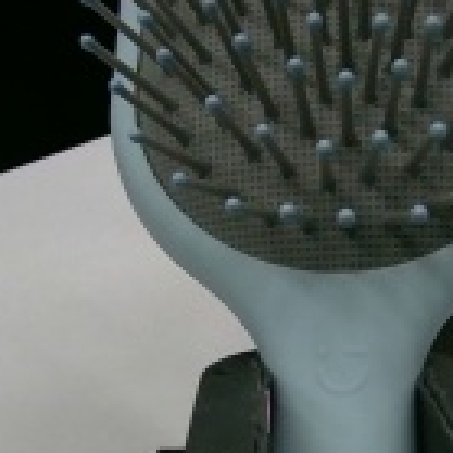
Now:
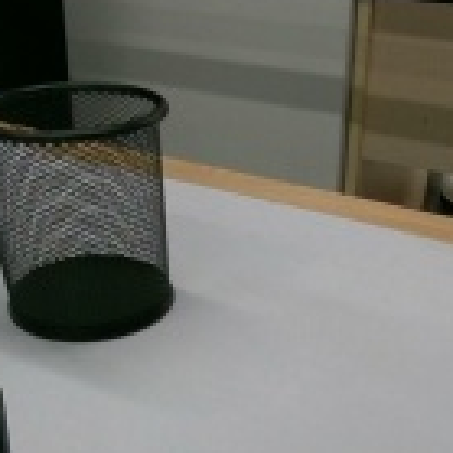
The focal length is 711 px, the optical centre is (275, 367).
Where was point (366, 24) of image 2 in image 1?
out of view
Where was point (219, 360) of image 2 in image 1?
out of view
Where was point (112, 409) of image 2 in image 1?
out of view
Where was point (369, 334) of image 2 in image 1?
out of view
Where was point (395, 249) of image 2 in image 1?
out of view
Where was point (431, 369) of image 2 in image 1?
out of view
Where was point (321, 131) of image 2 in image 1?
out of view
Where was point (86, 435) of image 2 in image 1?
out of view
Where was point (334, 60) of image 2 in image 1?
out of view
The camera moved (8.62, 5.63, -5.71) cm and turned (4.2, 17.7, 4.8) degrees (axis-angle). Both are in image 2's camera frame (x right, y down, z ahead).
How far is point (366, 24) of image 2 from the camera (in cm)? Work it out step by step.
In image 1: out of view, so can't triangulate
Depth by eye ≈ 141.9 cm
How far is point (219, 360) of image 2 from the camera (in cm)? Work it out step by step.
In image 1: out of view, so can't triangulate
Depth by eye ≈ 32.2 cm
